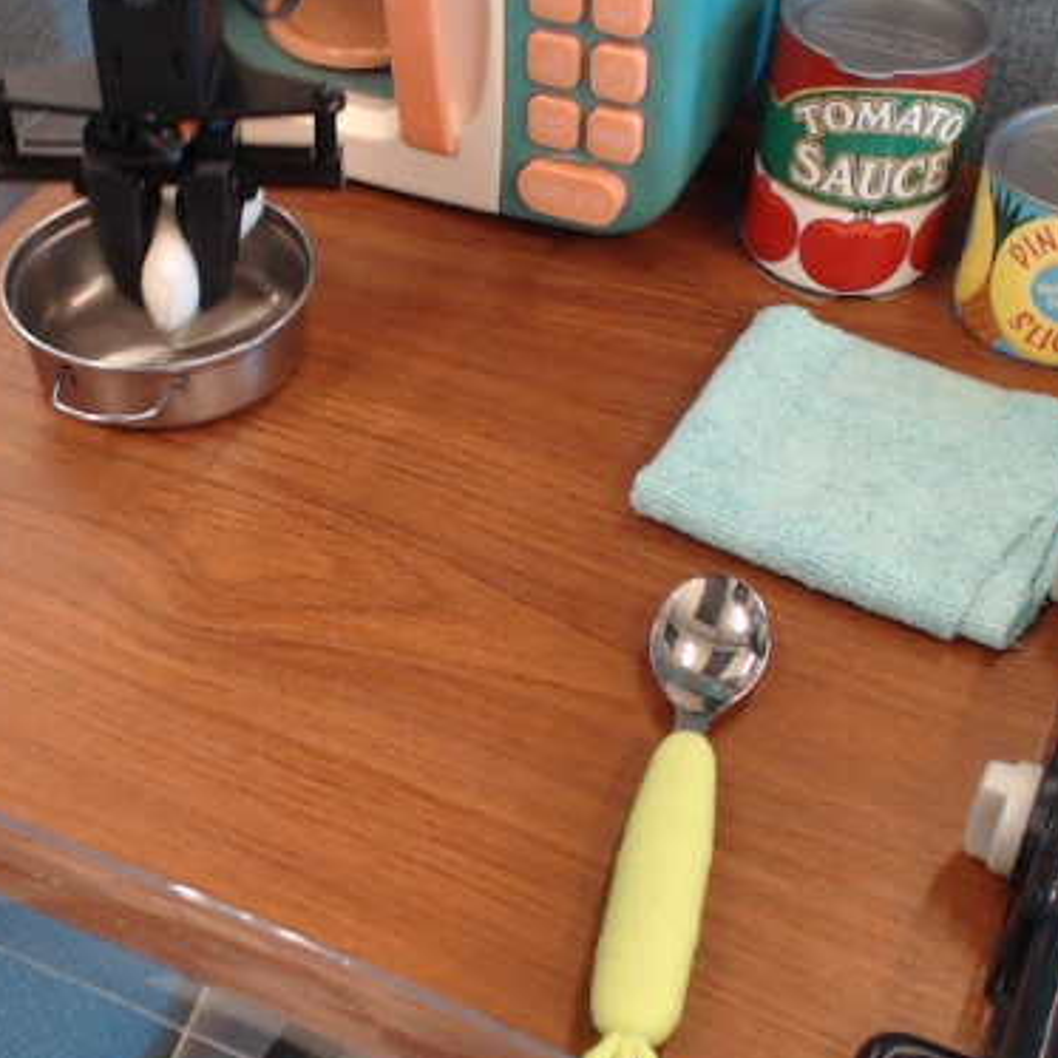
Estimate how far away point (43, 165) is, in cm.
49.3
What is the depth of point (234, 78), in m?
0.49
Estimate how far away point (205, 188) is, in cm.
48.7
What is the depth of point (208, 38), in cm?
47.4
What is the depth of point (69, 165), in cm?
49.3
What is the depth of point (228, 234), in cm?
49.8
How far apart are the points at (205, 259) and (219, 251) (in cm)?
0.6
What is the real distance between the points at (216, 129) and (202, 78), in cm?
2.3
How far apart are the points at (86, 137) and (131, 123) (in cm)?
1.9
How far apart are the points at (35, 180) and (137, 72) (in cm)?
5.2
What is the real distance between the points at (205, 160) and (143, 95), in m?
0.03
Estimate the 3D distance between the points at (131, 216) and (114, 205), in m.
0.006
